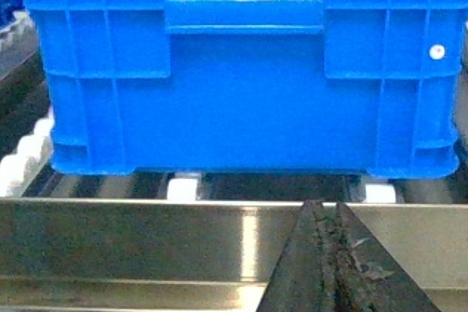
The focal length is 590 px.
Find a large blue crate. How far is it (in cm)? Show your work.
Pixel: (222, 37)
Edge pixels: (40, 36), (462, 40)
Span in the image = √((462 − 40)² + (40 − 36)²) = 422 px
Real span ≈ 29.0 cm
Distance = focal length × real span ÷ span in the image = 590 × 29.0 ÷ 422 = 40.5 cm
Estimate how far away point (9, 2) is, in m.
0.87
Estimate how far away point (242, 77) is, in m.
0.41
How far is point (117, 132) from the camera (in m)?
0.44
